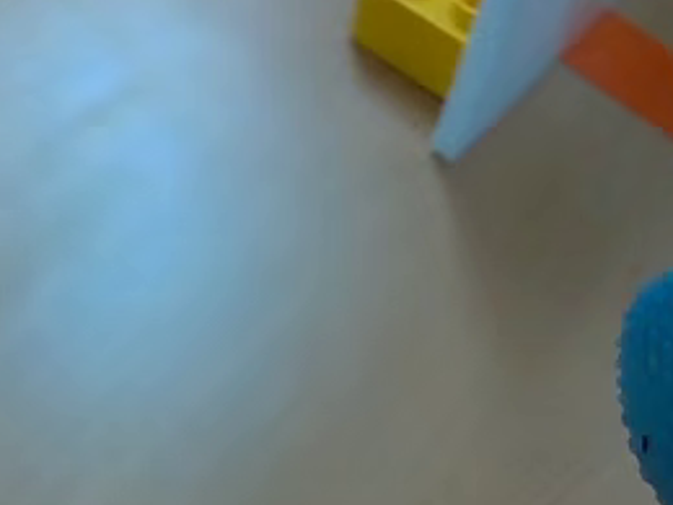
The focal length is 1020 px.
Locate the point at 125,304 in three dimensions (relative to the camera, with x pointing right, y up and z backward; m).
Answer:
(-0.041, -0.010, -0.193)

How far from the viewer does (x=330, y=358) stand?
0.19 m

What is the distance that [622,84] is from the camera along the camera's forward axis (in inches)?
9.01

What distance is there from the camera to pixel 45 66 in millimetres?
214

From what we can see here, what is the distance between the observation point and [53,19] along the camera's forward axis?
0.22 metres

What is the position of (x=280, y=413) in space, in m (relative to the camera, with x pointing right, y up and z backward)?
(-0.011, -0.030, -0.188)

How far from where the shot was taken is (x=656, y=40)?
0.23 metres

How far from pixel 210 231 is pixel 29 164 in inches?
1.58

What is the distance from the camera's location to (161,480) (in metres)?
0.18

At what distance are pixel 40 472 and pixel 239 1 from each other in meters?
0.11

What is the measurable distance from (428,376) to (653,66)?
8.9cm

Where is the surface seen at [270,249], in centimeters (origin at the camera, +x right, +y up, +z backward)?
(-1.3, 0.0, -20.2)

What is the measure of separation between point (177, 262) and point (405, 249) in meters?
0.04

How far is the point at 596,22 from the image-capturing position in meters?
0.23

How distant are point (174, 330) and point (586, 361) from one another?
7.8 cm

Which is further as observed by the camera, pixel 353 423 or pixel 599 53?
pixel 599 53

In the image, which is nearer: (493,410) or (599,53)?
(493,410)

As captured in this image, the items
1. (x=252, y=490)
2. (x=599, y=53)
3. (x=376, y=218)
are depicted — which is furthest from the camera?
(x=599, y=53)

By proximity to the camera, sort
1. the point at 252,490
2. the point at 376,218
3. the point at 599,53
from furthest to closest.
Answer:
the point at 599,53, the point at 376,218, the point at 252,490

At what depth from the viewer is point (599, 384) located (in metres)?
0.20

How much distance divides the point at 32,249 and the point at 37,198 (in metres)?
0.01

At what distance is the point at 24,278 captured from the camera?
192mm
